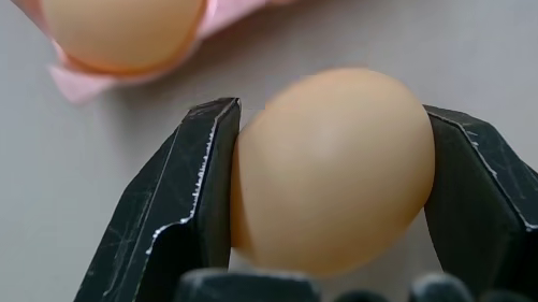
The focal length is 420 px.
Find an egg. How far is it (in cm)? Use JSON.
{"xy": [332, 181], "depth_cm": 7.5}
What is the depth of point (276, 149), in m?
0.08
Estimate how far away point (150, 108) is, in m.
0.13
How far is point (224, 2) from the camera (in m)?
0.11
